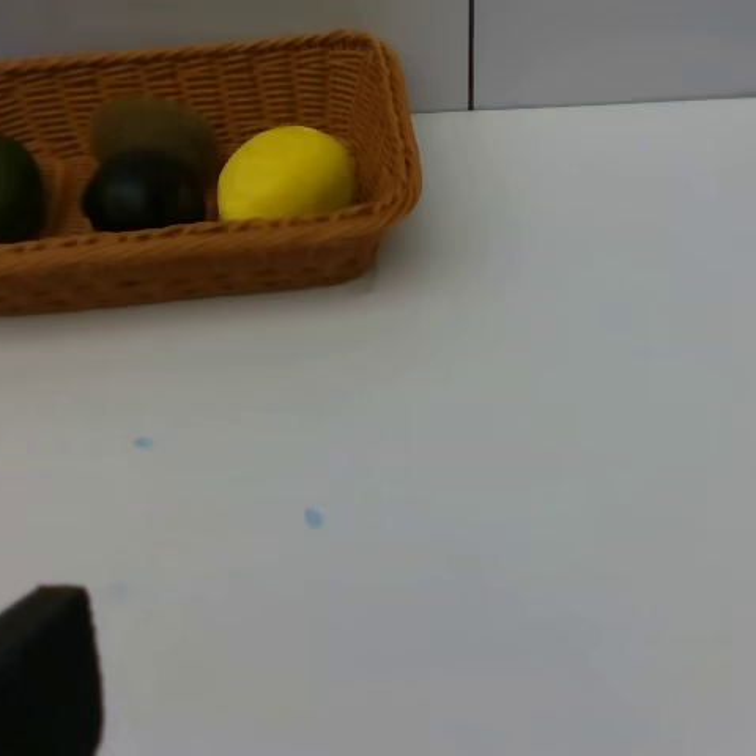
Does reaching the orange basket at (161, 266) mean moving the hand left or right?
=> Pretty sure it's left.
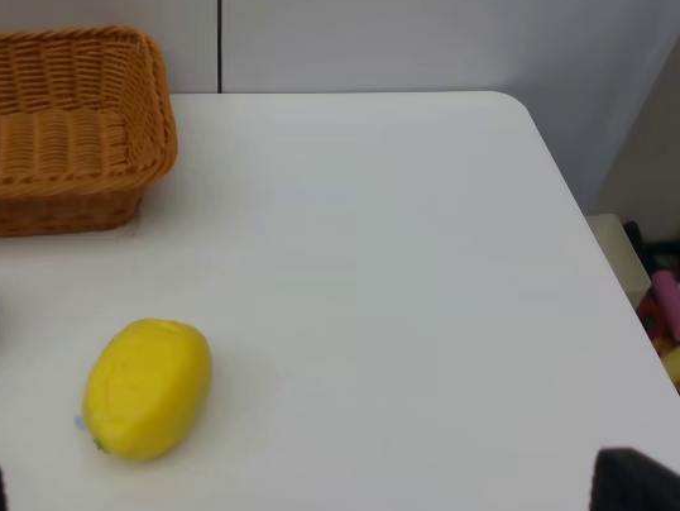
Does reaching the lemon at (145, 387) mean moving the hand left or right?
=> Pretty sure it's left.
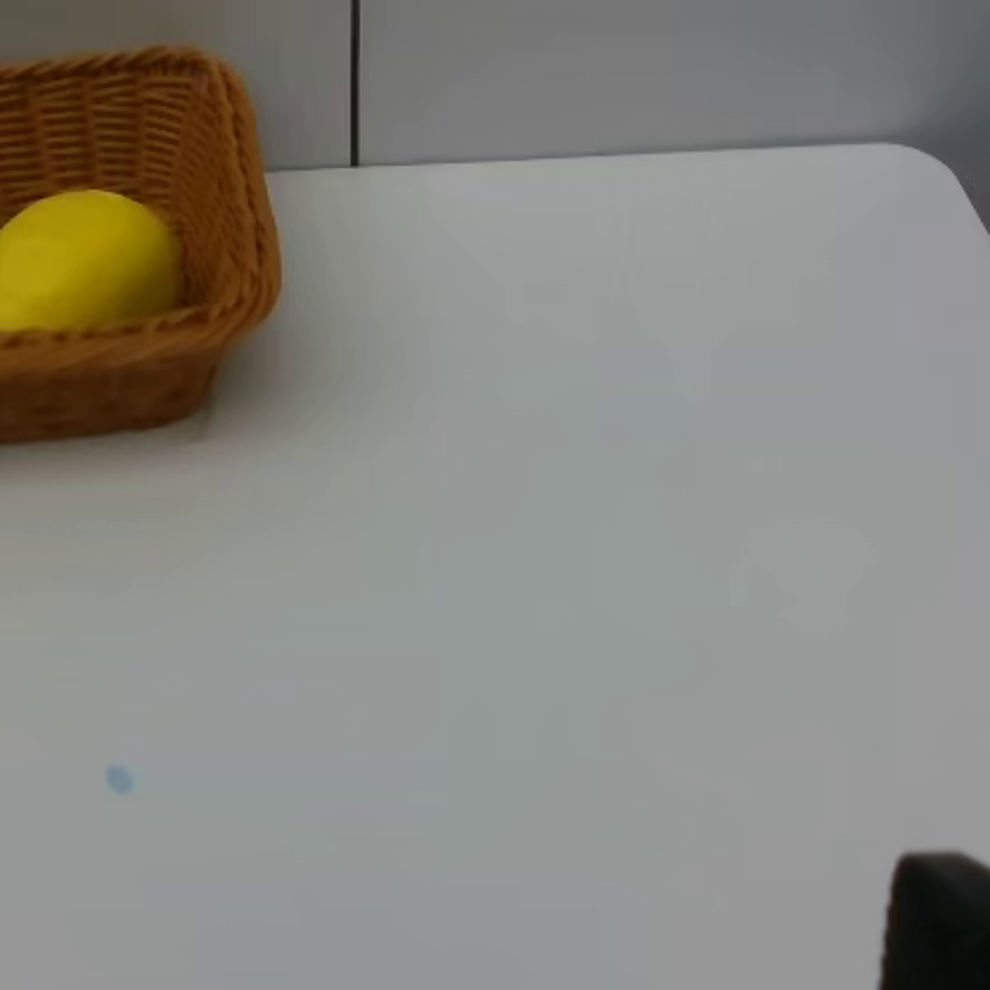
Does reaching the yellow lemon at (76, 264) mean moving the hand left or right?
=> Pretty sure it's left.
